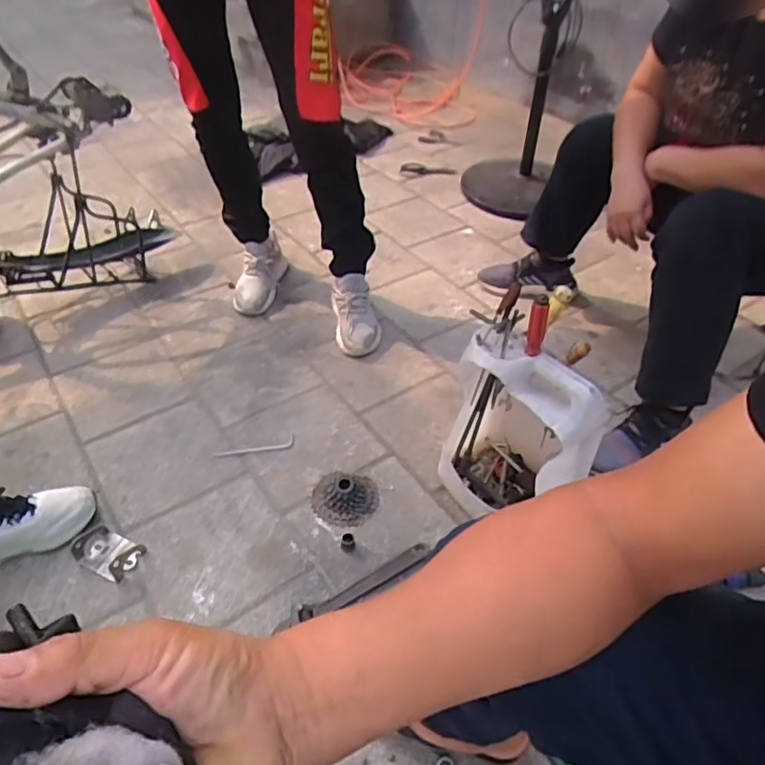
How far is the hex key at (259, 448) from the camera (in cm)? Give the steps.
Opposite edges: (215, 457), (294, 437)
Real size: about 15.4 cm
Size in the image = sqrt((294 - 215)^2 + (457 - 437)^2) = 81 px
Focal length: about 580 px
Depth = focal length * real size / size in the image = 580 * 15.4 / 81 = 110.3 cm
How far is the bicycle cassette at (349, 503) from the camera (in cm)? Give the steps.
Opposite edges: (310, 499), (379, 499)
Real size: about 11.9 cm
Size in the image = 379 - 310 = 69 px
Depth = focal length * real size / size in the image = 580 * 11.9 / 69 = 100.0 cm
